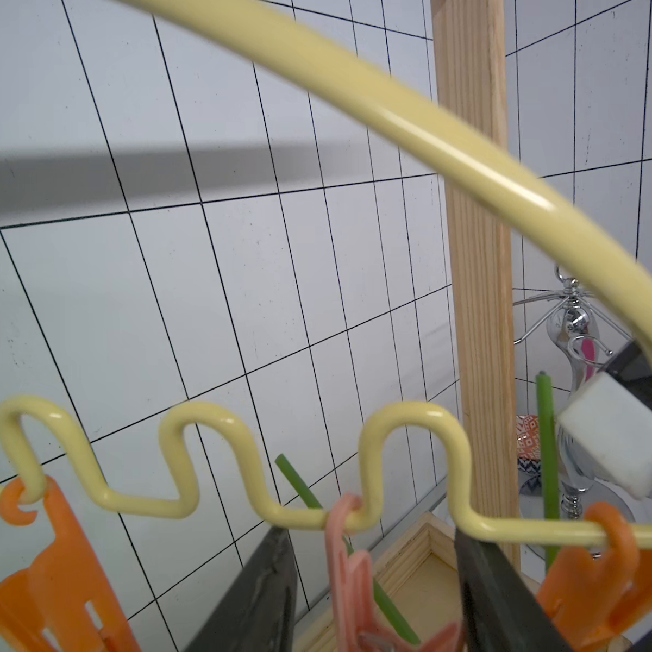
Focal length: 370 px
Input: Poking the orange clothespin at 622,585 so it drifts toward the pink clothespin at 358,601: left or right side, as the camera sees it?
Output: Right.
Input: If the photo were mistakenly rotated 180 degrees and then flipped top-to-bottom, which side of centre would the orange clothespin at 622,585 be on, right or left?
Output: Left.
